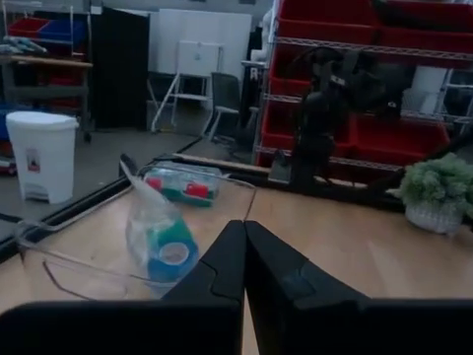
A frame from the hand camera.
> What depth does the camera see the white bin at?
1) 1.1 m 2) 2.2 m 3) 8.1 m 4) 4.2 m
2)
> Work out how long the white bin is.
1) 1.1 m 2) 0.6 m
2)
